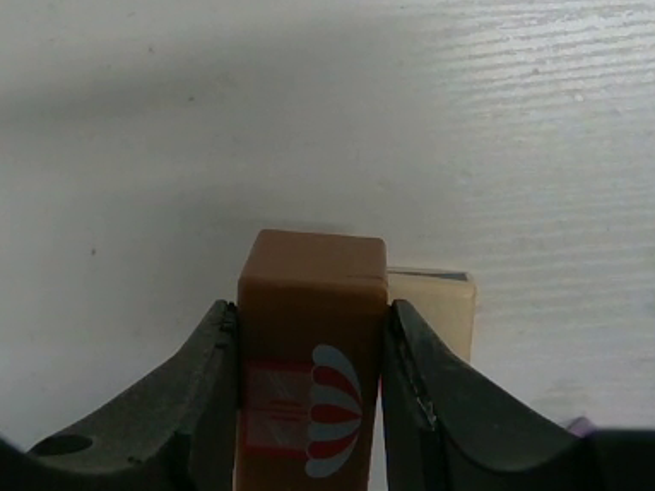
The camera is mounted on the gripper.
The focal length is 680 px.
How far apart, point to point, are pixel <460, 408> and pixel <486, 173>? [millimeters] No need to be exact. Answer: 98
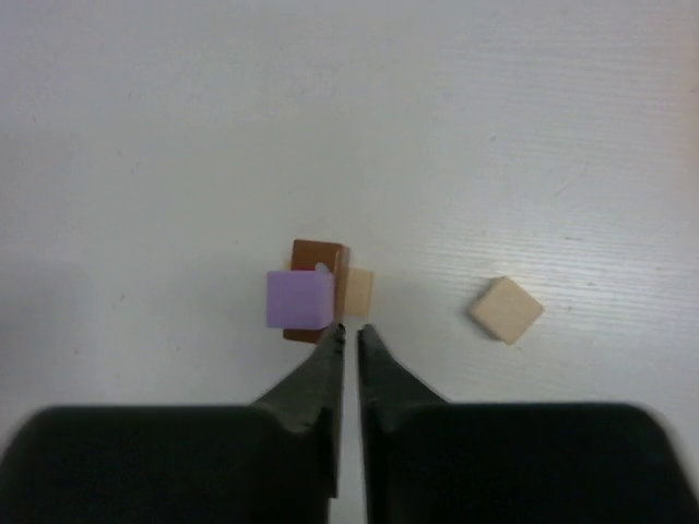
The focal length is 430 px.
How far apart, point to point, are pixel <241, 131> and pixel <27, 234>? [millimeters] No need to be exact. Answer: 194
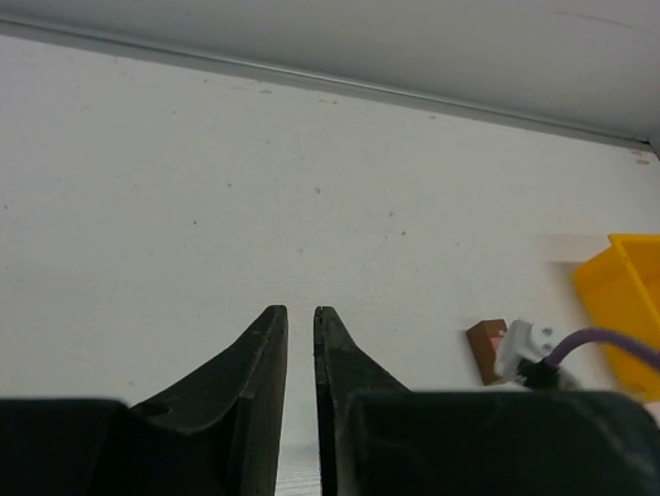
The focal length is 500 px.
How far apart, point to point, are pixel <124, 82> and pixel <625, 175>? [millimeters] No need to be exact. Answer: 704
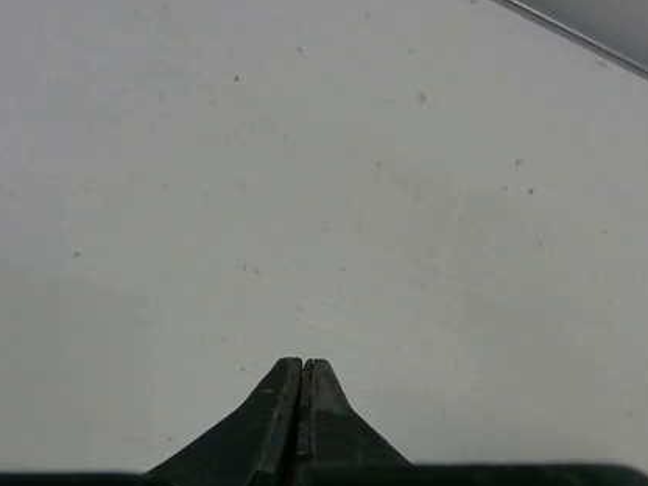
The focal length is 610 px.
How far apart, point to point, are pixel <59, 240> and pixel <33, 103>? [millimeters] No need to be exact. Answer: 85
